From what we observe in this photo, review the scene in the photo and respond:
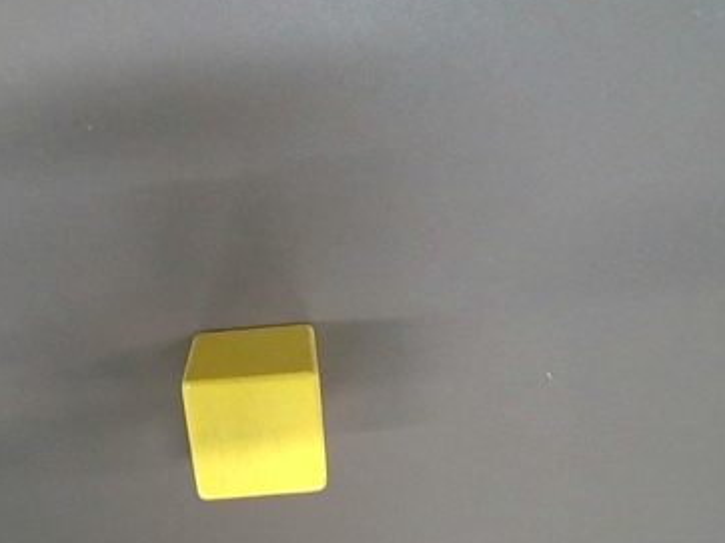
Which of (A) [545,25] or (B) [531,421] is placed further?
(B) [531,421]

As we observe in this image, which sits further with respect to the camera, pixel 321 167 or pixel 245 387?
pixel 321 167

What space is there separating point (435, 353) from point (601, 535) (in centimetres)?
12.3

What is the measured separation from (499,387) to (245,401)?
4.58 inches

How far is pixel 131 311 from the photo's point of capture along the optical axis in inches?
12.26

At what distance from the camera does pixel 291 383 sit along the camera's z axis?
0.275 meters

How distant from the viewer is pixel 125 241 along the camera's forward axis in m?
0.302

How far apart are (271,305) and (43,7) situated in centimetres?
14.2

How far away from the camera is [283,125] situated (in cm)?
29.4

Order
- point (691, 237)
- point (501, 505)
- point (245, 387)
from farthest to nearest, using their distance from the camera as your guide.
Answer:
point (501, 505), point (691, 237), point (245, 387)

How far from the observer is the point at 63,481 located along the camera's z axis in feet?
1.089

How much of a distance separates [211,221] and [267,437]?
8.7cm

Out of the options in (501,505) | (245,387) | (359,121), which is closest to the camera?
(245,387)

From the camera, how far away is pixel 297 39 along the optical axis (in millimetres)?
285

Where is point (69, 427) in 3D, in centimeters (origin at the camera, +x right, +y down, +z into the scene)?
(-12.8, 6.8, 32.4)

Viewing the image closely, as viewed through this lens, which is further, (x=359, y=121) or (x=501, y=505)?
(x=501, y=505)

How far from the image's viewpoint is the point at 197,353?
29.8 cm

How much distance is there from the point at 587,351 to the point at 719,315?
2.17 inches

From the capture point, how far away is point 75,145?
289 millimetres

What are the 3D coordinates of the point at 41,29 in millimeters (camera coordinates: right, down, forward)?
(-118, -89, 275)

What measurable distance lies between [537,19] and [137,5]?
145 mm

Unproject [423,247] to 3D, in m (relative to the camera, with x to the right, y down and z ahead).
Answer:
(0.024, -0.009, 0.314)

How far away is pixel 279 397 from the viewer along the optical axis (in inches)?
10.89
